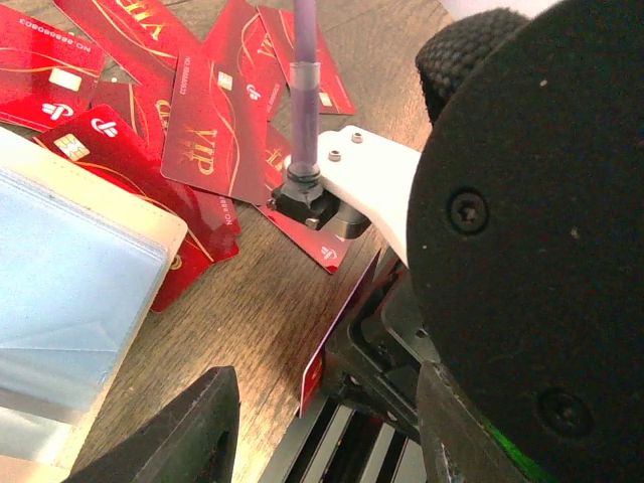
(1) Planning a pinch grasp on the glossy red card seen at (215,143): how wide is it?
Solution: 2.1 inches.
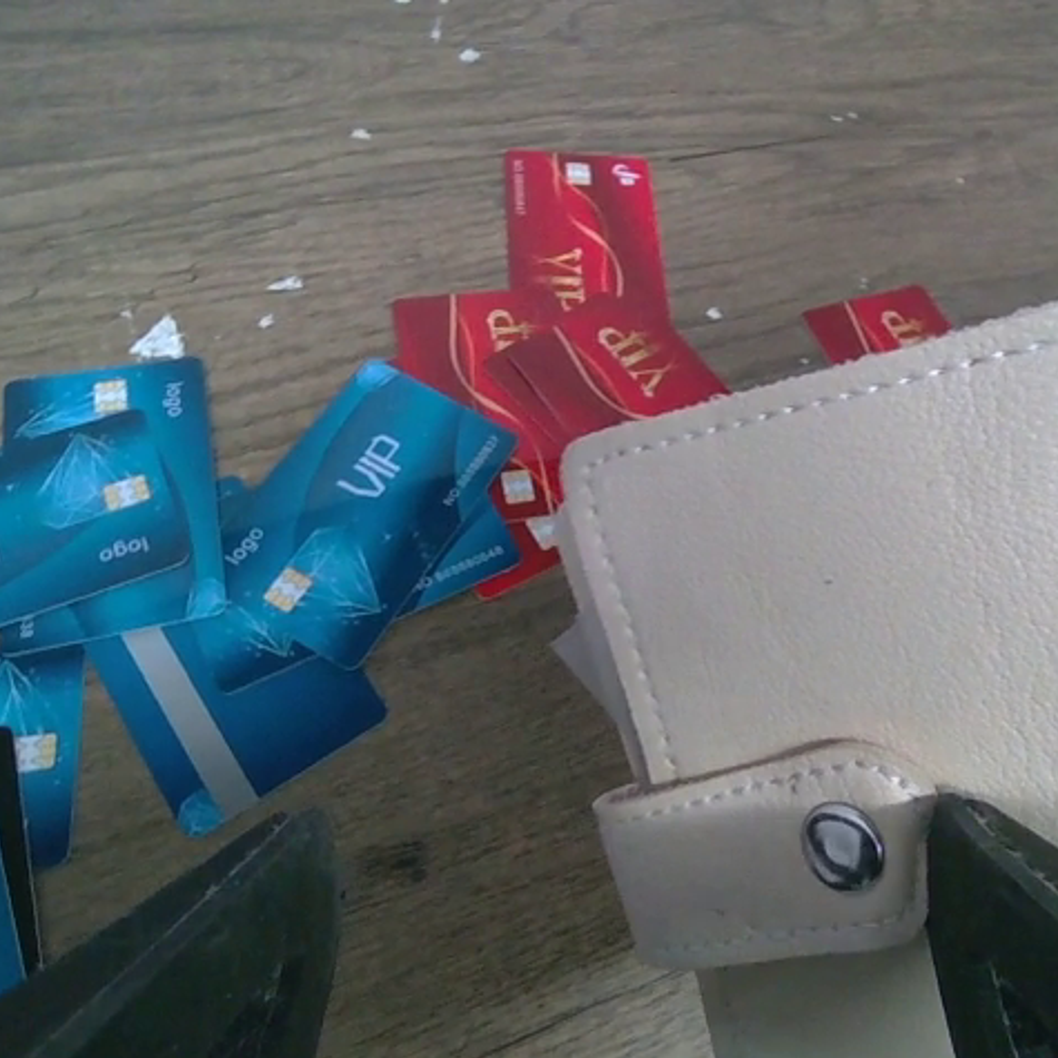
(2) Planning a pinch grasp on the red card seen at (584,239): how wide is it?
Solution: 2.1 inches.
